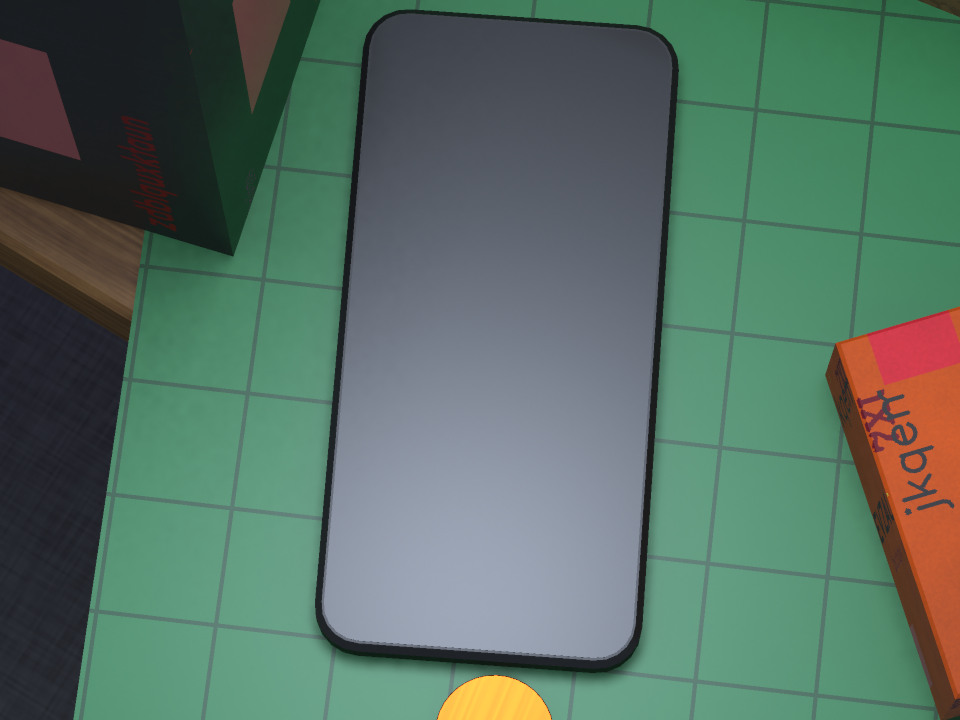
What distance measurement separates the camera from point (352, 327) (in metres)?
0.870

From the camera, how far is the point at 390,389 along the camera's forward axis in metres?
0.866

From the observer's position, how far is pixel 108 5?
2.420ft

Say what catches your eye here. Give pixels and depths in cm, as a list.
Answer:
- phone (499, 342): 86.9 cm

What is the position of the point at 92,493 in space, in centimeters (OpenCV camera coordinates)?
(-15.4, 5.3, 159.5)

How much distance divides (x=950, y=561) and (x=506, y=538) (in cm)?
9.5

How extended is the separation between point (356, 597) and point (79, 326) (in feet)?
2.533

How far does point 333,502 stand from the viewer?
2.822 feet

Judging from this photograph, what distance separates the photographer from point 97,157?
0.839 m

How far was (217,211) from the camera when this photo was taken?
85.0cm

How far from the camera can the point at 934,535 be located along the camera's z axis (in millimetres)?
837

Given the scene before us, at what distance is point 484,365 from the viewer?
2.847 ft

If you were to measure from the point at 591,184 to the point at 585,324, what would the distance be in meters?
0.032

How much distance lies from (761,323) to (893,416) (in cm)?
4.7

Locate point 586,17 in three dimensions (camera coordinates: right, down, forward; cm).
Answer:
(2.4, -7.6, 89.7)
